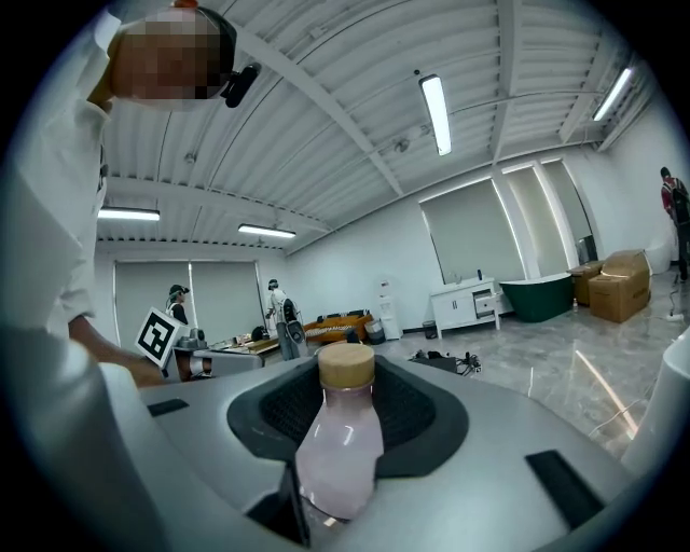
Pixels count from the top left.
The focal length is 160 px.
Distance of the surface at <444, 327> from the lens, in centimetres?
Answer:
237.1 cm
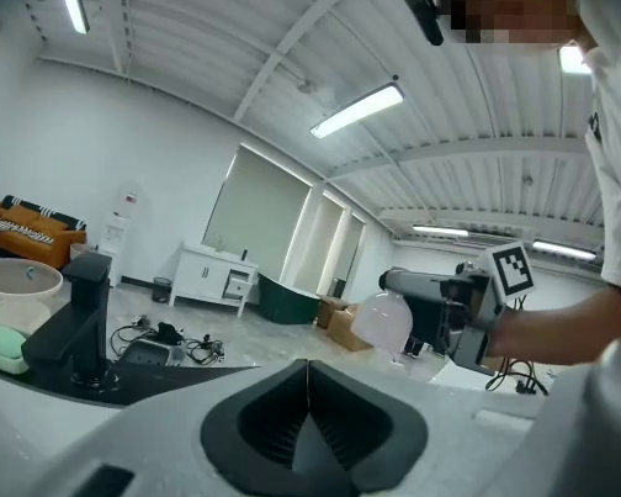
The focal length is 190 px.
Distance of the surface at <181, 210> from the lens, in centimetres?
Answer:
237.4 cm
